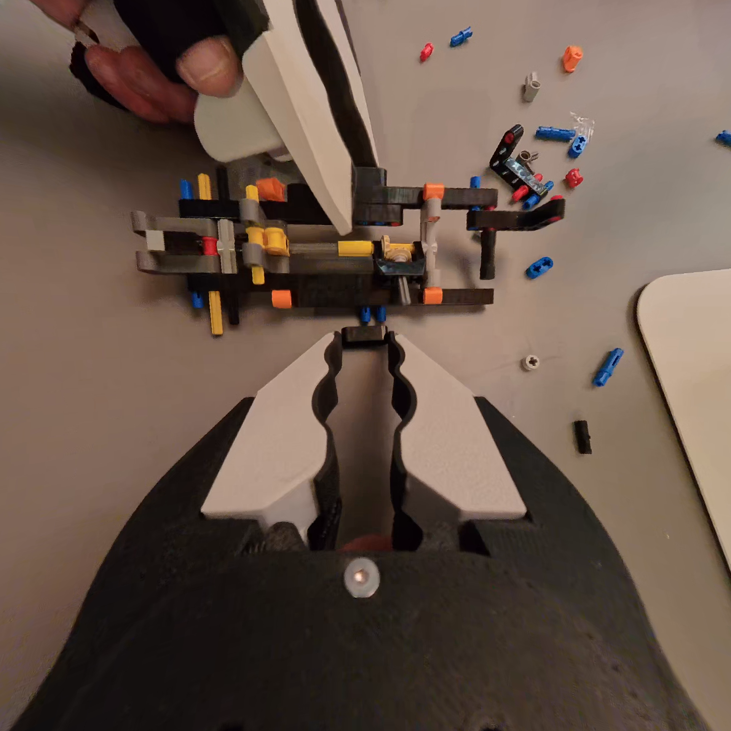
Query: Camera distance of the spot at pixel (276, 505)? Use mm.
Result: 64
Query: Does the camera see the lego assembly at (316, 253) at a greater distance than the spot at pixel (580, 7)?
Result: No
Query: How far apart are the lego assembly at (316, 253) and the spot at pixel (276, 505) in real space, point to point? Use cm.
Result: 11.7
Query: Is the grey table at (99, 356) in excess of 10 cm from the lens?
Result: Yes
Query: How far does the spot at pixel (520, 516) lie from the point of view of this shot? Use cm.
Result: 6.3
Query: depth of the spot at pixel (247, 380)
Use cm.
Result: 14.8
